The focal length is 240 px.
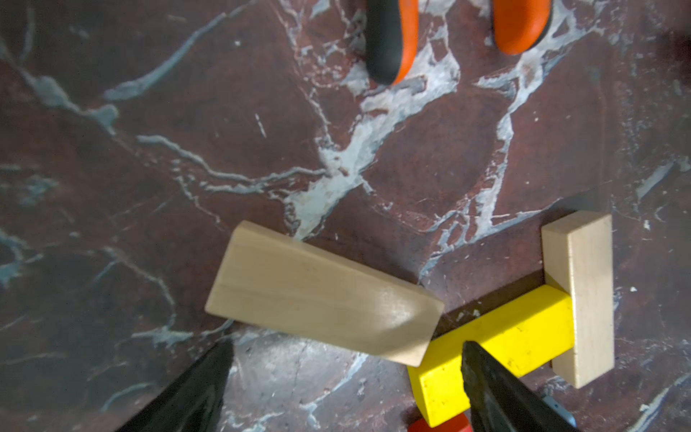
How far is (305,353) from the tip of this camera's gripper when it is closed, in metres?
0.023

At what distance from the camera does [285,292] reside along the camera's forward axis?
0.286 ft

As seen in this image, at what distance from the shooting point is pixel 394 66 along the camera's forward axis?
78mm

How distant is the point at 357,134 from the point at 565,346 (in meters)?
0.151

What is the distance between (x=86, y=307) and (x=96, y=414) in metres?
0.040

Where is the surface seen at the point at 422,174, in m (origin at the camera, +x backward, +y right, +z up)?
(-0.109, 0.035, 0.017)

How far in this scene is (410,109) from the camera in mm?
103

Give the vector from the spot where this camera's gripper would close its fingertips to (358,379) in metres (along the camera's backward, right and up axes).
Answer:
(-0.021, 0.006, -0.023)

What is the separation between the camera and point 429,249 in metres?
0.116

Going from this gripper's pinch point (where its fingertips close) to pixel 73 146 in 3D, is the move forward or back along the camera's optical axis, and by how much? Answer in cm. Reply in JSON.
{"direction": "back", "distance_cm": 1.8}

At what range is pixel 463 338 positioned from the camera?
0.118 m

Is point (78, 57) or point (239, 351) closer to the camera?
point (78, 57)

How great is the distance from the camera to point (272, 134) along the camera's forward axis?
9.1 centimetres

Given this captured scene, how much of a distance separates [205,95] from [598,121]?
0.191 meters

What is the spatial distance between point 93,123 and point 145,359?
8.0 cm

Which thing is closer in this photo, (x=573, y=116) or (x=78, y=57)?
(x=78, y=57)

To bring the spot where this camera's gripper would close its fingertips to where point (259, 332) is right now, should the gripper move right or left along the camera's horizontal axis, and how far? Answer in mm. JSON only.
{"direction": "left", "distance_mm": 36}

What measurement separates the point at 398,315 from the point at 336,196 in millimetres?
53

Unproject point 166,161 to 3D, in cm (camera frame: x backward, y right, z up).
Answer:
(-8.4, -6.2, 1.8)

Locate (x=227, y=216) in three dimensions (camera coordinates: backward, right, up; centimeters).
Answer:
(-9.2, -4.5, 0.0)

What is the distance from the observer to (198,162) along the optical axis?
8.6 cm

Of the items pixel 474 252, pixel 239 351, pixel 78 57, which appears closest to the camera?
pixel 78 57

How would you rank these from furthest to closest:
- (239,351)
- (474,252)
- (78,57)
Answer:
(474,252), (239,351), (78,57)

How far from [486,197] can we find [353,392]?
11.0 cm

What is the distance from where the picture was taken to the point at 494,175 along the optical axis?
119mm

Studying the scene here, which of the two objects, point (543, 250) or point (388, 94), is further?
point (543, 250)

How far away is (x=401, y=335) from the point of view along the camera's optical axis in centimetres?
10.2
